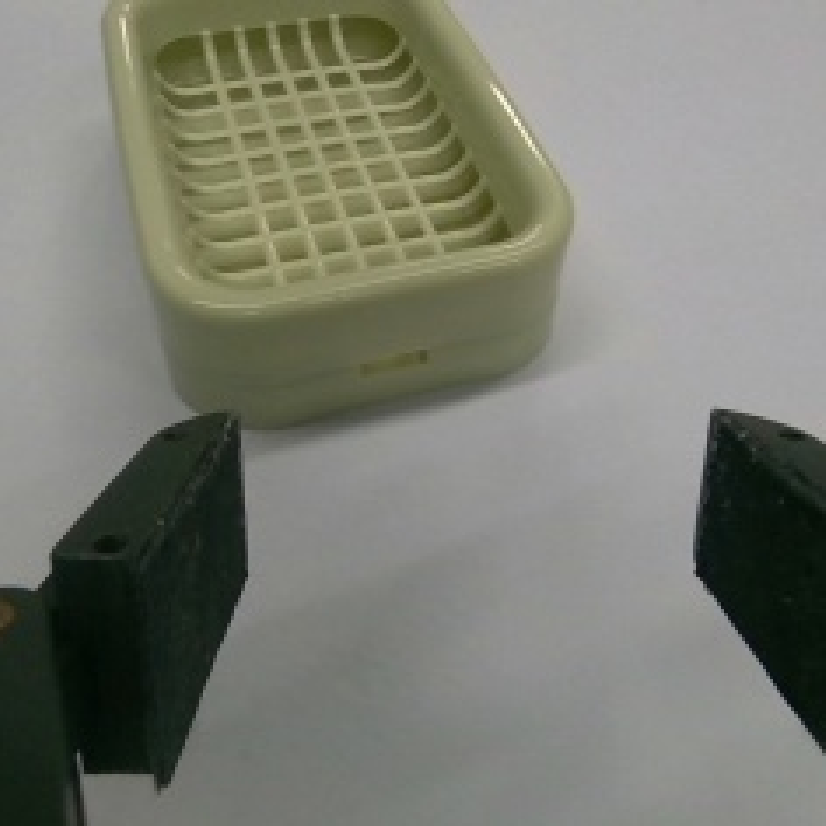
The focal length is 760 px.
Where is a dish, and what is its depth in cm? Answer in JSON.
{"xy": [330, 194], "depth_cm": 17.2}
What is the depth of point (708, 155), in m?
0.21
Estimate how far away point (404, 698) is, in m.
0.13
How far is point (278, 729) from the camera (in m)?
0.12
